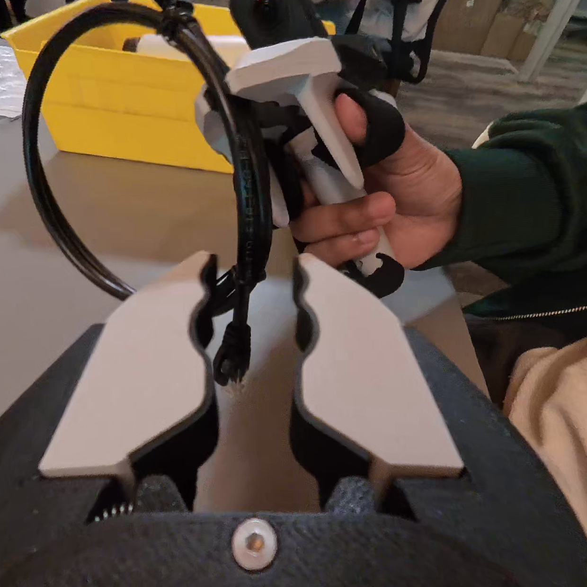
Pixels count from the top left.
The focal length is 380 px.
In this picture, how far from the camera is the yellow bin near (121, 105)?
around 32.2 centimetres

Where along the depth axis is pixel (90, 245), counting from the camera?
around 27.9 centimetres

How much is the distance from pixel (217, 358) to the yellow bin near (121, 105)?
around 28.1 centimetres

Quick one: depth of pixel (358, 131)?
around 16.6 centimetres

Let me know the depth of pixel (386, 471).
around 6.5 centimetres

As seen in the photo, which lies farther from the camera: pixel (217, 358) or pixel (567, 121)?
pixel (567, 121)

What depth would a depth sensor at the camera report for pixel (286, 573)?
around 4.8 centimetres

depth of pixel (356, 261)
around 22.9 centimetres

